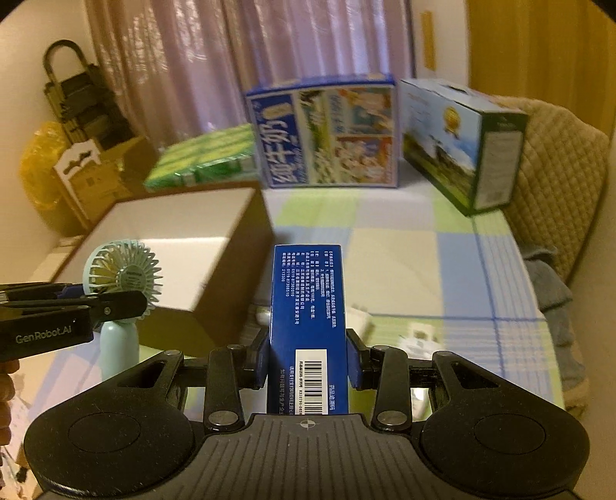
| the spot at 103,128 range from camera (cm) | 139.5 |
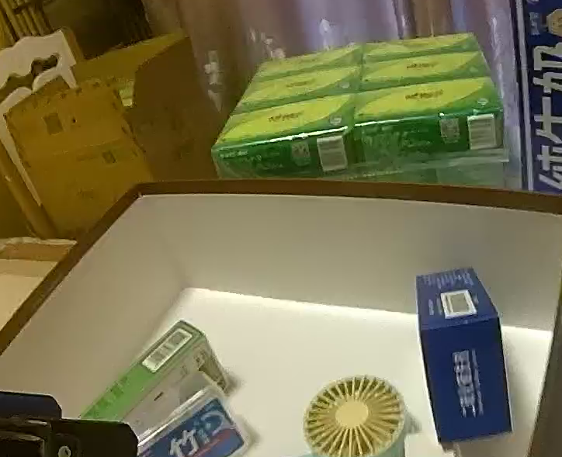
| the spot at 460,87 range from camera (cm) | 52.6 |
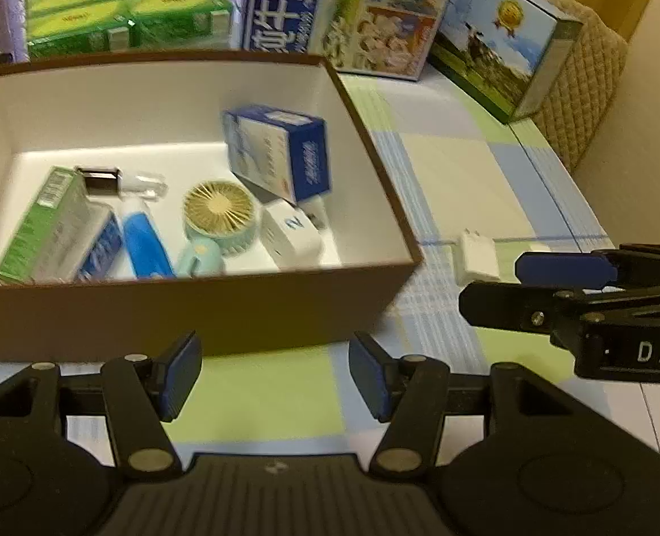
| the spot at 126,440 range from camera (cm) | 6.4 |
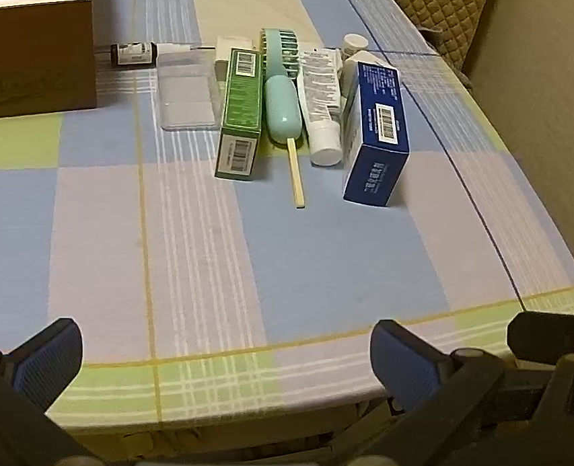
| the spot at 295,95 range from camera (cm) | 45.8 |
